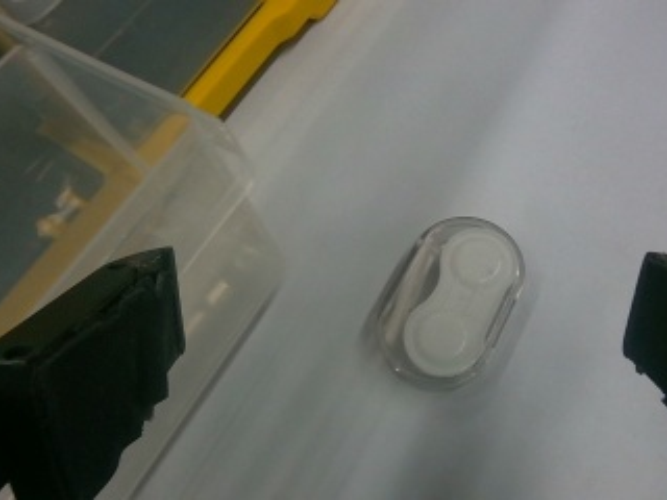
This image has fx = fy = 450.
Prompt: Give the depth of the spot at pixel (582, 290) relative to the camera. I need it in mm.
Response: Approx. 165 millimeters

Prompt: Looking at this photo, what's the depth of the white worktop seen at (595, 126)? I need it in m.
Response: Approx. 0.193 meters

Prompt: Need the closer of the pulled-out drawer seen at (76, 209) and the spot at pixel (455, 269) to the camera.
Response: The spot at pixel (455, 269)

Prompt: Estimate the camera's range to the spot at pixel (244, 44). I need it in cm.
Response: Approx. 22.5 centimeters

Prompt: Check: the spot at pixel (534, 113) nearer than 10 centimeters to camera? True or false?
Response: False

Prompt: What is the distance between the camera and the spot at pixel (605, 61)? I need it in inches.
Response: Approx. 8.1 inches

